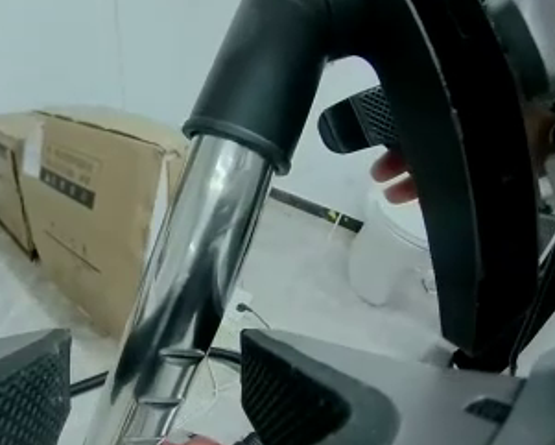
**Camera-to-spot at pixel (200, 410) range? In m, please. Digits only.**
0.693

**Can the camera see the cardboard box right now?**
Yes

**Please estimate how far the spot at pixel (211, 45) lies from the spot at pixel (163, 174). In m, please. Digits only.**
1.741

